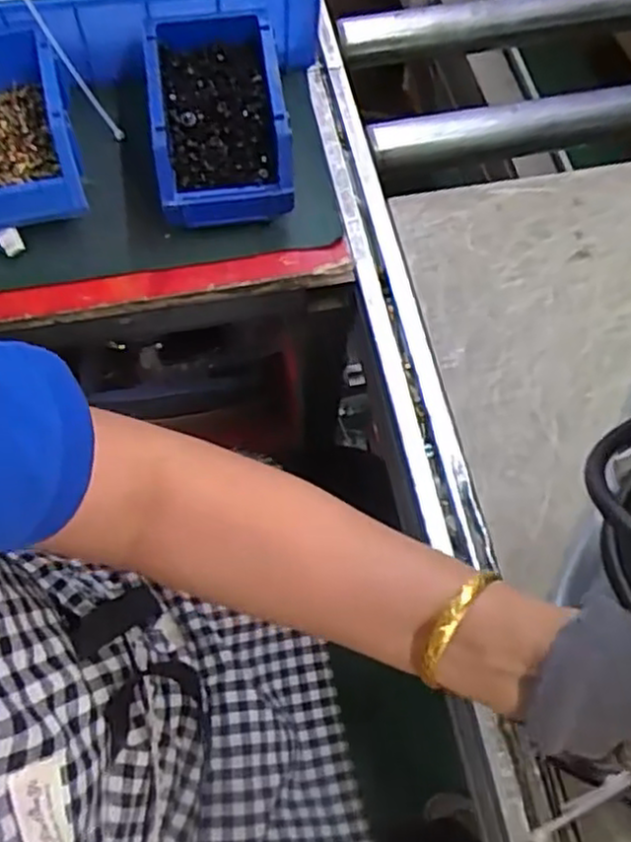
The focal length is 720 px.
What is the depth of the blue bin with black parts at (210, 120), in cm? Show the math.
Edge pixels: (208, 14), (230, 225)
True size ≈ 16.7 cm
Size in the image = √((230 - 208)² + (225 - 14)²) = 212 px
Depth = focal length · true size / size in the image = 720 · 16.7 / 212 = 56.7 cm
